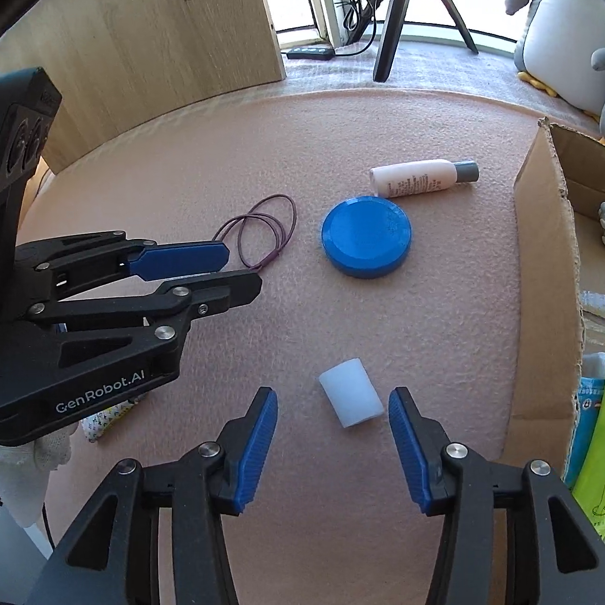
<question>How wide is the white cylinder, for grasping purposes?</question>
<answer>Approximately 21 mm.</answer>
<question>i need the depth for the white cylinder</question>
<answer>Its depth is about 127 mm.</answer>
